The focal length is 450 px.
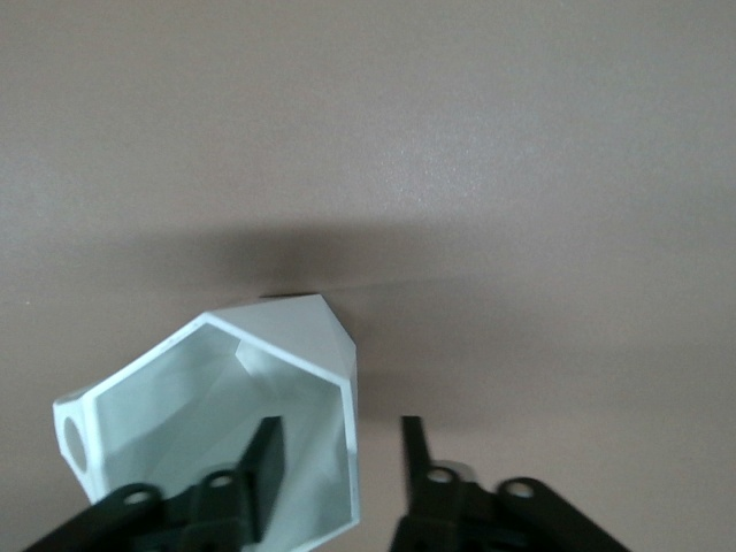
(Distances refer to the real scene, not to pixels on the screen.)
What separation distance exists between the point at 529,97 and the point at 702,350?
14.8cm

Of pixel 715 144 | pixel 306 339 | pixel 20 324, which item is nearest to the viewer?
pixel 306 339

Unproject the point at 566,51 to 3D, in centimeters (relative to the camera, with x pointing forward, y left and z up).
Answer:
(19.5, -8.6, 10.0)

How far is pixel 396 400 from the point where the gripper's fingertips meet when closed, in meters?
0.067

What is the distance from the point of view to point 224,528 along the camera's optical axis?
0.090m

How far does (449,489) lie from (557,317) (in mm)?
132

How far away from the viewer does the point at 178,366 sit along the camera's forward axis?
0.167 metres

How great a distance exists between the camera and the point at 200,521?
94 mm

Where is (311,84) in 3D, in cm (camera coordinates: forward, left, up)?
(20.2, 2.7, 8.8)

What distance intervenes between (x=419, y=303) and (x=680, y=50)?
160 mm

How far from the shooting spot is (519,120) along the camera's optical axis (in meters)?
0.201

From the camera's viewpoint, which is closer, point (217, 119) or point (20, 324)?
point (217, 119)

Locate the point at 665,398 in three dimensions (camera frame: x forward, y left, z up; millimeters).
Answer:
(220, -147, -60)

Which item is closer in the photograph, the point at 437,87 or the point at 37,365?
the point at 437,87

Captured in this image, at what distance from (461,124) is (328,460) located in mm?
153

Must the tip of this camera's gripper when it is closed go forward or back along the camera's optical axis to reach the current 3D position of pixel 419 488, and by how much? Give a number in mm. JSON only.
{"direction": "back", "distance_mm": 52}

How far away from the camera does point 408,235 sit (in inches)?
8.36

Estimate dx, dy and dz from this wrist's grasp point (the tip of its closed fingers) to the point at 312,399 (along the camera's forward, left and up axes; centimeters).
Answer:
(4.6, 1.7, 0.2)

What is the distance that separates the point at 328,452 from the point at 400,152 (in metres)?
0.133

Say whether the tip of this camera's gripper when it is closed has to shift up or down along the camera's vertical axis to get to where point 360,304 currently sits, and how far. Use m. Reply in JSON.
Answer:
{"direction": "up", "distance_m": 0.047}

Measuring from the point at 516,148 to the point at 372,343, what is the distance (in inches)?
4.52

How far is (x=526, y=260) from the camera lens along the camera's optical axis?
0.695ft

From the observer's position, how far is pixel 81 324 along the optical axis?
0.744 ft

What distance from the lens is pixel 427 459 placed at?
0.127 metres

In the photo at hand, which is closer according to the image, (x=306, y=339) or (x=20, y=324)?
(x=306, y=339)

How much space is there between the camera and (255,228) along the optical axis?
21.5cm

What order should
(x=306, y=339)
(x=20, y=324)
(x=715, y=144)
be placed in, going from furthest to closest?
(x=20, y=324), (x=715, y=144), (x=306, y=339)
